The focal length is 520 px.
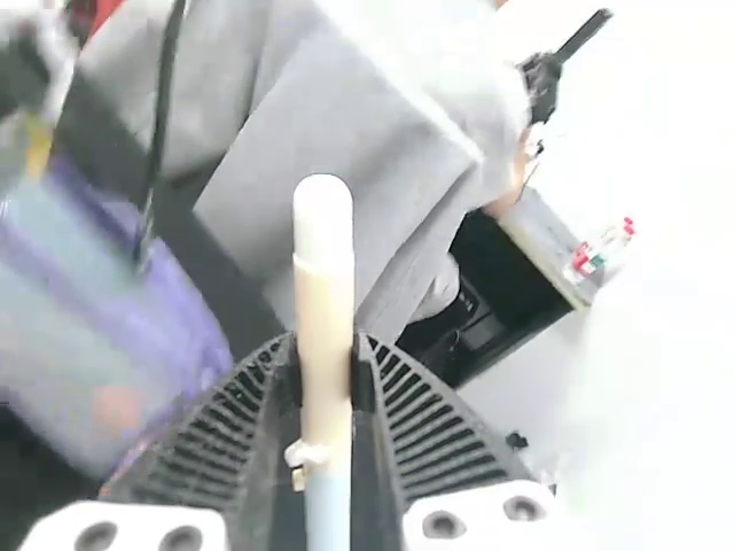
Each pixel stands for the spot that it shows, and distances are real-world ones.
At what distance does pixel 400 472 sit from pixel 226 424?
3.4 cm

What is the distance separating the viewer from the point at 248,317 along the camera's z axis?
1.741 feet

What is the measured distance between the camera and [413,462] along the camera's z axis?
0.295 feet

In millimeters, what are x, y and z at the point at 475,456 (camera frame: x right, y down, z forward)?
(20, 32, 91)

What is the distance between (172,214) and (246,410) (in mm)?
492

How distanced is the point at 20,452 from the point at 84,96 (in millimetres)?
403

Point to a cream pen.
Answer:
[323,264]

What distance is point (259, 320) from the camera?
53.7cm

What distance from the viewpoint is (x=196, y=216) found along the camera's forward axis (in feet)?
1.893

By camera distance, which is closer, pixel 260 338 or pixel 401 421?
pixel 401 421

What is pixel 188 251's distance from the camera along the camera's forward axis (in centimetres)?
53.3

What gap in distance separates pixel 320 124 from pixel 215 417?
0.480 meters

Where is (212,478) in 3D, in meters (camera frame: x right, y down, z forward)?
(-0.024, 0.034, 0.086)

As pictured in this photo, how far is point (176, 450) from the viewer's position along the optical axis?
91 millimetres

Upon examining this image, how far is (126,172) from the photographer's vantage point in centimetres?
54.1

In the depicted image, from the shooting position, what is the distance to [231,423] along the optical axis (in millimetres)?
98
